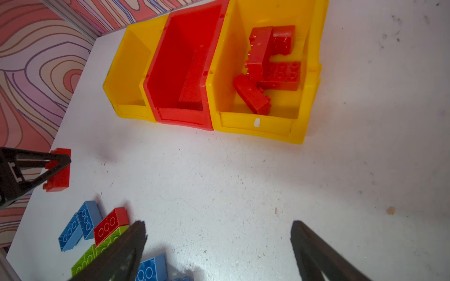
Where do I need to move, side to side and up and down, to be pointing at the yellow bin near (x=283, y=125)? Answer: That's 8.1 cm to the right and 1.8 cm up.
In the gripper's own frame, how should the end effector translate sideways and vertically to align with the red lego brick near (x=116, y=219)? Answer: To line the gripper up with the red lego brick near (x=116, y=219) in its own frame, it should move 17.6 cm to the left and 16.0 cm down.
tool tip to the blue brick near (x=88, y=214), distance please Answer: About 35.3 cm straight-line.
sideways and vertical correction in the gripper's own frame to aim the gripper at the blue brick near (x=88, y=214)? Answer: The alignment correction needed for the blue brick near (x=88, y=214) in the tool frame is 25.6 cm to the left and 18.2 cm down.
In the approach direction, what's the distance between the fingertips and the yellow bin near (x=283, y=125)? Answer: About 10.9 cm along the axis.
